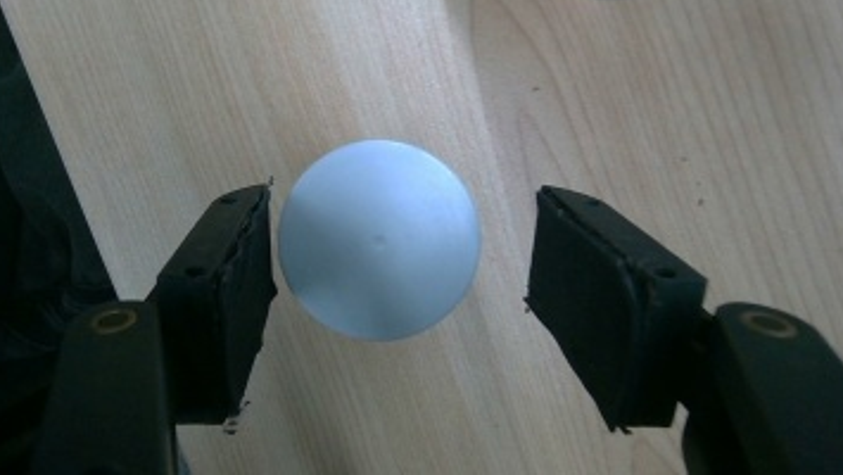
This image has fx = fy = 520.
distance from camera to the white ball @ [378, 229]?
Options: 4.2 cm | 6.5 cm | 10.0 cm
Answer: 10.0 cm
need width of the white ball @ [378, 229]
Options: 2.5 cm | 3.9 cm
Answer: 3.9 cm
